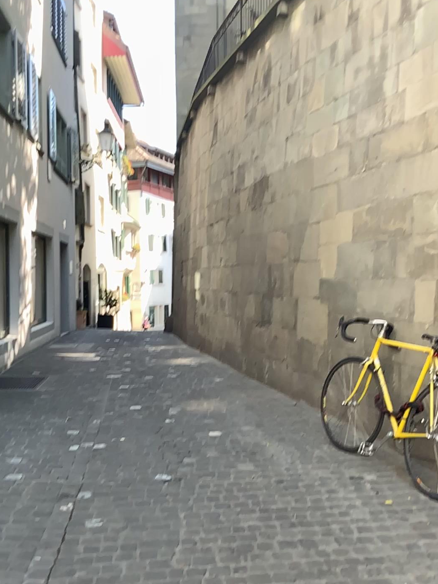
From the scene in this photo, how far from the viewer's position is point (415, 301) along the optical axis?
4557 mm

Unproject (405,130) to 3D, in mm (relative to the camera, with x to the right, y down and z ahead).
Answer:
(1320, -1139, 4813)

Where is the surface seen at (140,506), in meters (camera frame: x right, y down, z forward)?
(-0.44, 1.21, 3.76)

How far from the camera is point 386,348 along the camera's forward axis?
4.69m

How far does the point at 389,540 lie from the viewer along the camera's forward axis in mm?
3212

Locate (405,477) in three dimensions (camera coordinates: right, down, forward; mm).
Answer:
(1144, 1139, 4117)

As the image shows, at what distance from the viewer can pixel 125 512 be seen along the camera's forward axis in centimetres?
366

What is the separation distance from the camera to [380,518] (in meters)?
3.49

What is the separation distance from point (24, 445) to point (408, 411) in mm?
2754

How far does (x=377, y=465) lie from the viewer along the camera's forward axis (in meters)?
4.37

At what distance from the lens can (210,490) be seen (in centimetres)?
400

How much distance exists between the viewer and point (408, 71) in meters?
4.82

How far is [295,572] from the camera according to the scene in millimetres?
2891
